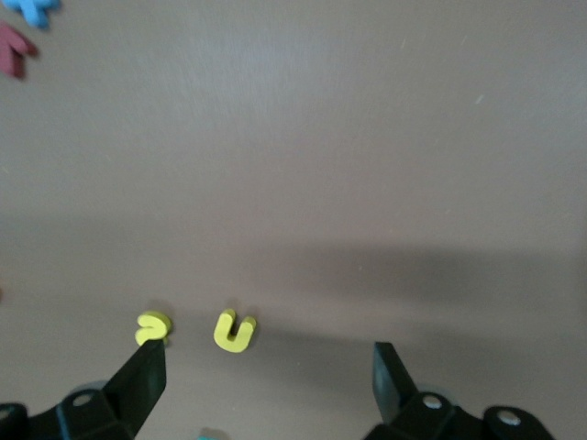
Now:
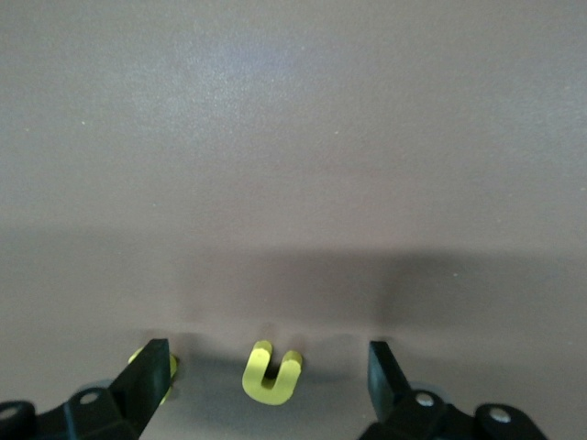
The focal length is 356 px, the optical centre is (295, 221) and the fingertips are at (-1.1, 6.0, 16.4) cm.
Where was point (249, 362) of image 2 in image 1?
[219, 323]
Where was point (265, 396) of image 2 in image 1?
[229, 346]
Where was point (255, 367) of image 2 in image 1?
[223, 326]
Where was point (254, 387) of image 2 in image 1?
[222, 339]
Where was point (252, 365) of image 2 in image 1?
[221, 325]
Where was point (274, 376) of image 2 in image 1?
[237, 332]
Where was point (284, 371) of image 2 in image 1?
[242, 329]
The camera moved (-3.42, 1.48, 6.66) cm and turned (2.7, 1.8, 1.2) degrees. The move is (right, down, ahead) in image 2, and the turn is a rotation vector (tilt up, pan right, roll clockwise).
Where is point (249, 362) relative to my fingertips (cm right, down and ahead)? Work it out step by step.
Match in image 1: (219, 323)
Lens distortion: small
Without the rotation = (219, 323) rotated by (-2.7, -1.8, -1.2) degrees = (208, 344)
Disparity in x = 208 − 249 = -41 px
Pixels from centre = 208 − 295 = -87 px
Depth = (focal length × move right − pixels from centre × move ahead) ÷ disparity = (356 × (-3.42) − (-87) × 6.66) ÷ (-41) = (-1217.52 − (-579.42)) ÷ (-41) = -638.1 ÷ (-41) = 15.6 cm
Right of the camera = (x − centre x) × depth ÷ focal length = (249 − 295) × 15.6 ÷ 356 = -2.0 cm
Down from the camera = (y − centre y) × depth ÷ focal length = (362 − 221) × 15.6 ÷ 356 = 6.2 cm
From the fingertips = (right, down, depth) − fingertips = (-2.0, 6.2, 15.6) − (-1.1, 6.0, 16.4) = (-0.9, 0.2, -0.8) cm
Between the fingers? yes
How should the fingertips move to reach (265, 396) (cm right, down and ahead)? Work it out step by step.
Match in image 1: (229, 346)
Lens distortion: small
Without the rotation = (229, 346) rotated by (-2.7, -1.8, -1.2) degrees = (219, 368)
Disparity in x = 219 − 265 = -46 px
Pixels from centre = 219 − 295 = -76 px
Depth = (focal length × move right − pixels from centre × move ahead) ÷ disparity = (356 × (-3.42) − (-76) × 6.66) ÷ (-46) = (-1217.52 − (-506.16)) ÷ (-46) = -711.36 ÷ (-46) = 15.5 cm
Right of the camera = (x − centre x) × depth ÷ focal length = (265 − 295) × 15.5 ÷ 356 = -1.3 cm
Down from the camera = (y − centre y) × depth ÷ focal length = (396 − 221) × 15.5 ÷ 356 = 7.6 cm
From the fingertips = (right, down, depth) − fingertips = (-1.3, 7.6, 15.5) − (-1.1, 6.0, 16.4) = (-0.2, 1.6, -0.9) cm
Between the fingers? maybe
